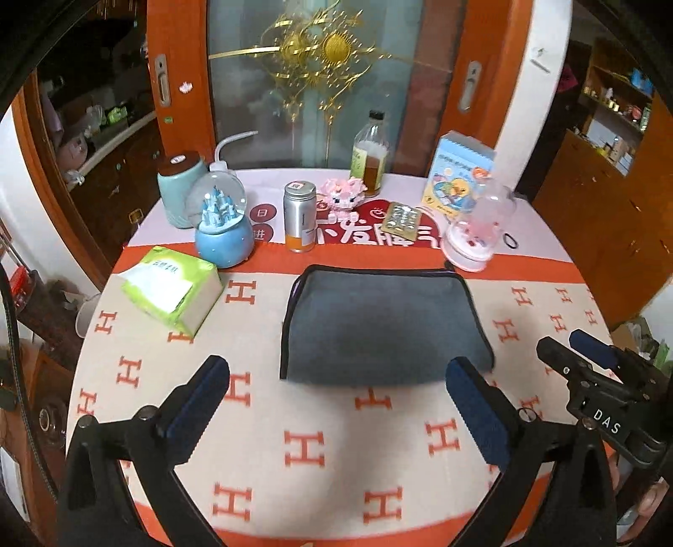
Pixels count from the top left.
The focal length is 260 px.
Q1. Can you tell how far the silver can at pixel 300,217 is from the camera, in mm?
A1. 386 mm

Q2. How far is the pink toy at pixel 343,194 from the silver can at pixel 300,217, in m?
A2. 0.116 m

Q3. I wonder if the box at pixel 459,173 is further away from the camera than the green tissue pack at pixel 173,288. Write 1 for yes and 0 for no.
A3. 1

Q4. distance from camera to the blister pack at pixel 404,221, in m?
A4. 0.514 m

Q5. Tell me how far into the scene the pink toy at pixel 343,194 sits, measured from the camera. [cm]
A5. 45.5 cm

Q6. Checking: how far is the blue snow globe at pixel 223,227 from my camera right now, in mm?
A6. 356 mm

